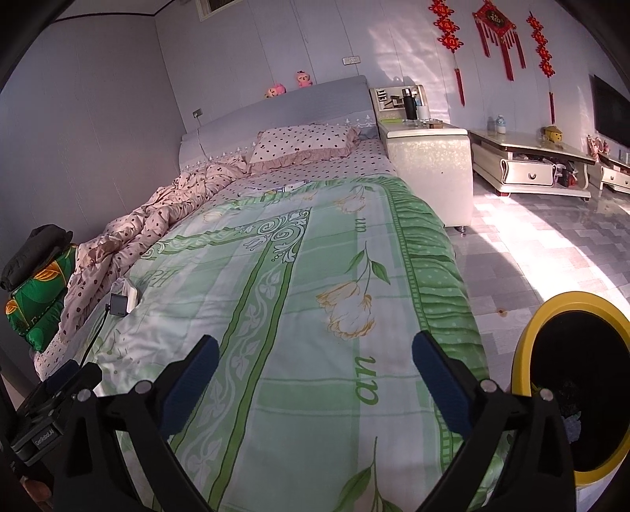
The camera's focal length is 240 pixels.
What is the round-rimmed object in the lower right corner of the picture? It is a black bin with a yellow rim.
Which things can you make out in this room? I can see a bed with a patterned cover, a pillow, a bedside cabinet, a low table with drawers, a bin, a wall-mounted screen and red hanging decorations.
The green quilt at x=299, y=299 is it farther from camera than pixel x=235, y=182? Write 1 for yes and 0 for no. 0
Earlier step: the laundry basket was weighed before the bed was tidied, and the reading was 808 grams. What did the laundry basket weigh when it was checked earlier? 808 grams
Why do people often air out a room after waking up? Airing out a room brings in fresh air and helps clear moisture and stale smells that build up overnight.
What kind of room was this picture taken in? It was taken in a bedroom with pale walls and a grey tiled floor.
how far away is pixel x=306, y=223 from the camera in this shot 61.8 cm
